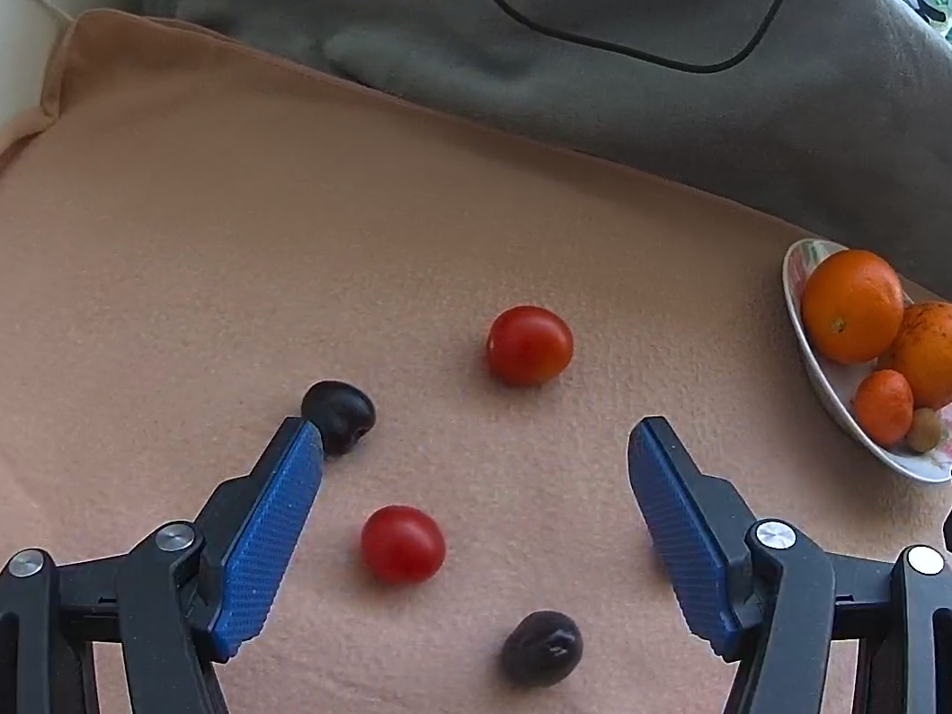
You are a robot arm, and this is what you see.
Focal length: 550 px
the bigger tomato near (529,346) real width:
3.4 cm
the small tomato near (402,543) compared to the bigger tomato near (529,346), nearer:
The small tomato
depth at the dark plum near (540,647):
12.9 cm
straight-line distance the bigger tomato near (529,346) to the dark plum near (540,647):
10.6 cm
